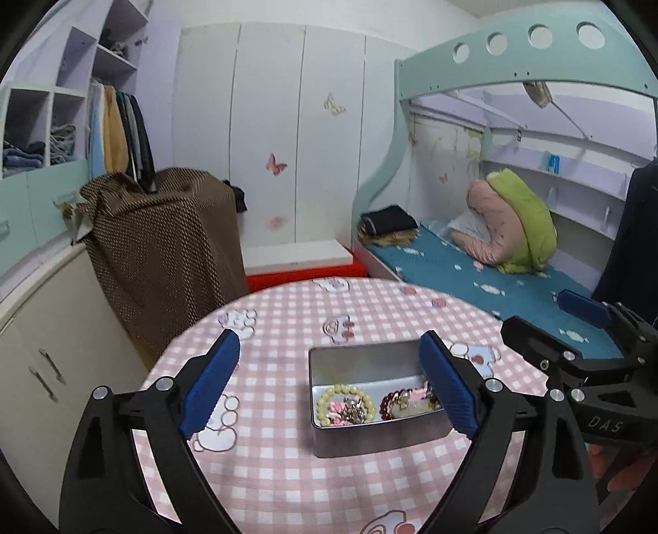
**Tell me the distance from the camera to the point at (259, 277).
A: 127 cm
B: 60 cm**
A

**Guess how far the point at (165, 162) is from the lens.
A: 462 cm
B: 226 cm
C: 111 cm**
C

**Depth estimate for the point at (523, 272), please.
A: 117 cm
B: 213 cm
C: 35 cm
D: 64 cm**
A

**The point at (253, 245) is how far from the camera?
A: 63 cm
B: 98 cm
C: 154 cm
D: 241 cm**
C

**Given 200 cm, is the point at (482, 184) nearer the camera than that?
A: Yes
B: No**
A

**Find the distance between the point at (247, 124) and the camera.
A: 260 cm
B: 58 cm
C: 123 cm
D: 27 cm**
C

**From the viewpoint of this shot, is the point at (220, 367) under 4 cm away?
A: No
B: Yes**
A

